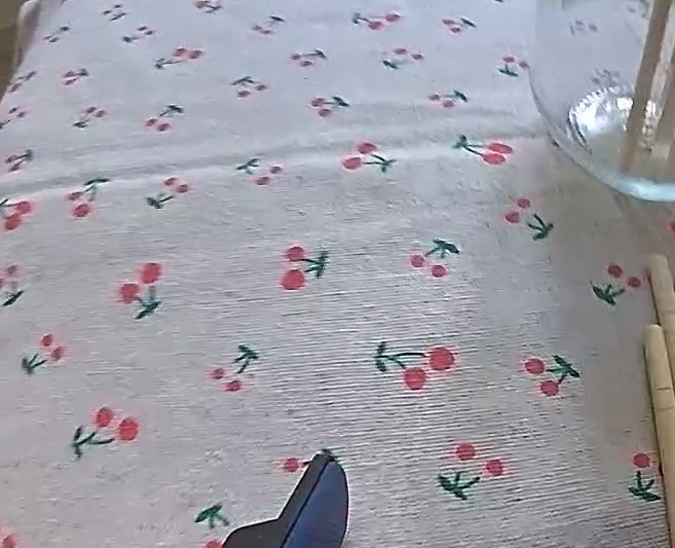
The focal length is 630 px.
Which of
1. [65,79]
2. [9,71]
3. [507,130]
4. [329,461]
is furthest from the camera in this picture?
[9,71]

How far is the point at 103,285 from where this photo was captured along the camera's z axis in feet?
0.578

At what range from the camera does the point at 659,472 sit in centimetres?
12.5

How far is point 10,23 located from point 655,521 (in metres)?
1.298

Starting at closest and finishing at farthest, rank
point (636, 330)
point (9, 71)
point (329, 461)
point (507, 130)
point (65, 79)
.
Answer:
point (329, 461) < point (636, 330) < point (507, 130) < point (65, 79) < point (9, 71)

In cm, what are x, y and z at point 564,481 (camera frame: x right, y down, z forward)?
(4.8, 4.6, 12.7)

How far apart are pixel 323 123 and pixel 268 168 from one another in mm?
25

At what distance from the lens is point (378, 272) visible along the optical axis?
167 millimetres

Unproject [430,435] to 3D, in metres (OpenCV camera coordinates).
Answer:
(0.020, 0.036, 0.139)

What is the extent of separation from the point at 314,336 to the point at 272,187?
0.177 feet

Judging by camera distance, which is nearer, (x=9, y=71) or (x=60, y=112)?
(x=60, y=112)

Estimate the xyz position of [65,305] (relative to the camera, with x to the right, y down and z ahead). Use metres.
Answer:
(-0.081, 0.008, 0.174)

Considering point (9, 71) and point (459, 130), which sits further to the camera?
point (9, 71)

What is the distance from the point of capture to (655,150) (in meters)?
0.158

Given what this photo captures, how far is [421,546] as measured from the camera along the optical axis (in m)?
0.123

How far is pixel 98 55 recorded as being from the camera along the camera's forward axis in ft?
0.821

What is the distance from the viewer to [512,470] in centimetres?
13.1

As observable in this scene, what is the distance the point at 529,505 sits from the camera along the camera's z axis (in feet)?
0.412

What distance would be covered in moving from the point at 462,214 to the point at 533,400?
0.059 m

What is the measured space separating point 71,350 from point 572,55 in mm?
158

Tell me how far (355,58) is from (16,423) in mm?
166

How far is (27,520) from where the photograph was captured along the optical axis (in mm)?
136
